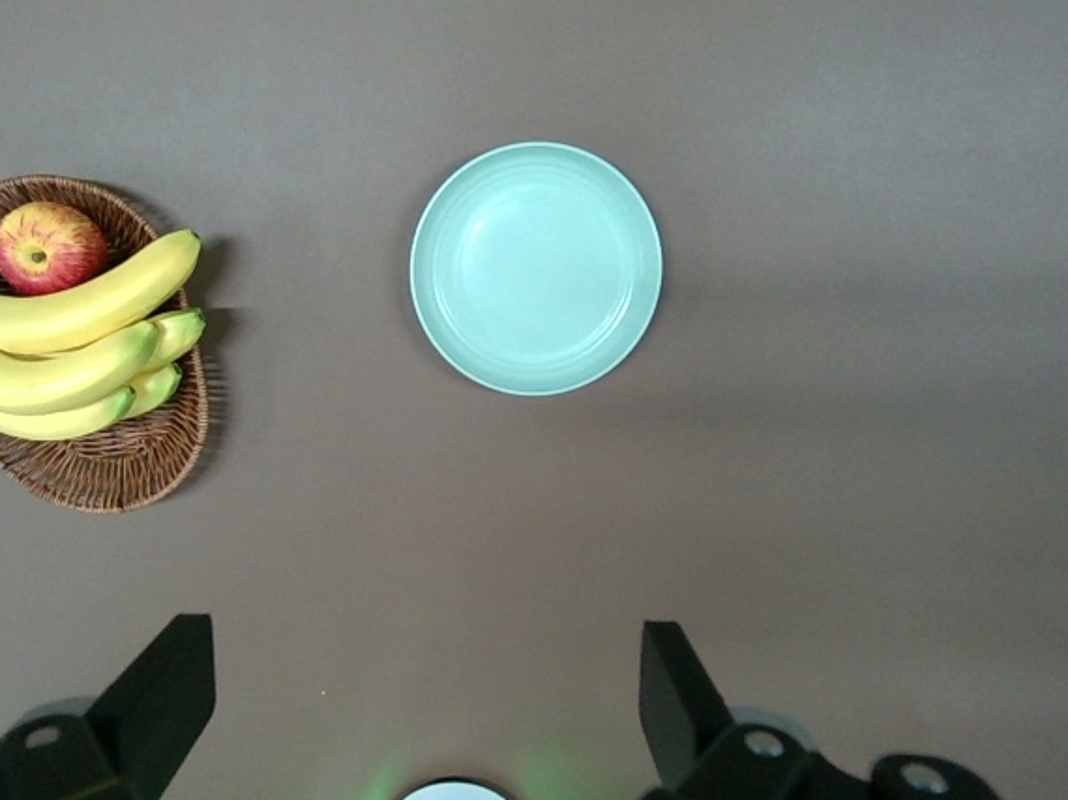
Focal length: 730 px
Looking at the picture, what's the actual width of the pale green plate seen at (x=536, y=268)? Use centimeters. approximately 20.0 cm
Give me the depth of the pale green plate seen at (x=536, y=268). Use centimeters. approximately 59.2 cm
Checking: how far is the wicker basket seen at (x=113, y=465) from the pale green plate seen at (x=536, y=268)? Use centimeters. approximately 40.6 cm
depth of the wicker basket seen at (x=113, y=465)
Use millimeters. approximately 635 mm
